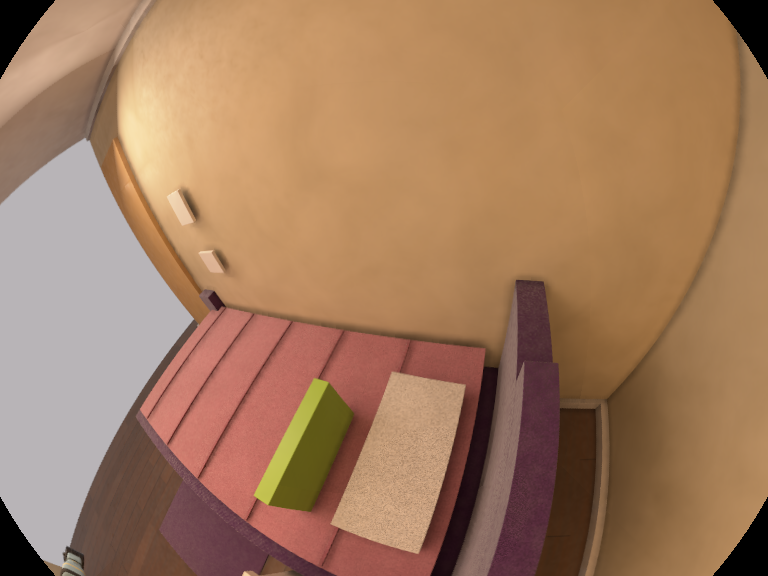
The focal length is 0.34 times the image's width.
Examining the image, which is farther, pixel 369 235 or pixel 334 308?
pixel 334 308

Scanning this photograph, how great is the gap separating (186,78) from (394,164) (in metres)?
0.949

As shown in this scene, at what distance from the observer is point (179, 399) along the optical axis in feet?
3.741

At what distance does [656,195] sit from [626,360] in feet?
2.722

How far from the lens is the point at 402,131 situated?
60.8 cm

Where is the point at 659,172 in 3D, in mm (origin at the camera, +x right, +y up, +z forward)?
(740, 310, 375)

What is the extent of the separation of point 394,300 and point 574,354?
855mm

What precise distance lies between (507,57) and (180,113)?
122.6 cm

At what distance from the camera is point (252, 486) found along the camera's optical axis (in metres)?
0.755

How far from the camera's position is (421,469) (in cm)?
67.0

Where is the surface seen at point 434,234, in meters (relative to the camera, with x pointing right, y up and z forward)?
(0.158, 0.167, 0.802)

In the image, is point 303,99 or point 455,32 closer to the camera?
point 455,32

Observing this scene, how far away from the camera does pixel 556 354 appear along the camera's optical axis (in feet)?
3.196

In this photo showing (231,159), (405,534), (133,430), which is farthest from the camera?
(133,430)

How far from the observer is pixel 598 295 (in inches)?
27.93

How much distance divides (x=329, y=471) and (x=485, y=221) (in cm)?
100.1

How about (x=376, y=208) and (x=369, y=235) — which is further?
(x=369, y=235)

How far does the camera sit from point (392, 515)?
0.570m

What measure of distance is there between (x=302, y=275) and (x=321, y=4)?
1064 millimetres

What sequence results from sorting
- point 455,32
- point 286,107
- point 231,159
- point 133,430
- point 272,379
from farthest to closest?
point 133,430 → point 272,379 → point 231,159 → point 286,107 → point 455,32

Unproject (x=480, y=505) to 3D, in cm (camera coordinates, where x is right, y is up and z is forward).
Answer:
(29.7, -66.9, 57.7)

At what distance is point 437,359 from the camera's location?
1.072 meters

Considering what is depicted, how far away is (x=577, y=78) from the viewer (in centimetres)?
34.7
